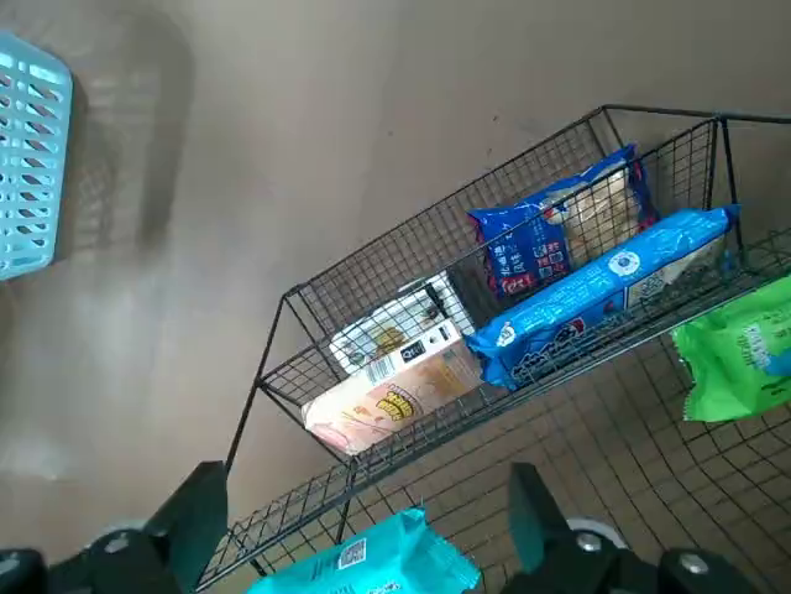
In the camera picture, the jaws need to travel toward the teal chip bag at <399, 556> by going down.
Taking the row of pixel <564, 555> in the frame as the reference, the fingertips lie above it.
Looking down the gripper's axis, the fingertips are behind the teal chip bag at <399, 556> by 7 cm.
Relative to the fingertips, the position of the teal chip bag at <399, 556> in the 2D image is lower.
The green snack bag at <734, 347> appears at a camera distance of 20 cm.
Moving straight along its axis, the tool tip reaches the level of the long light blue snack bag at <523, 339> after 23 cm.
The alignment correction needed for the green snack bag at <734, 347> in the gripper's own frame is 15 cm to the right and 3 cm up.
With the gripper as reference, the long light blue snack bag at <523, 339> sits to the right.
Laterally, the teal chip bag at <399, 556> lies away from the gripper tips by 1 cm to the right.
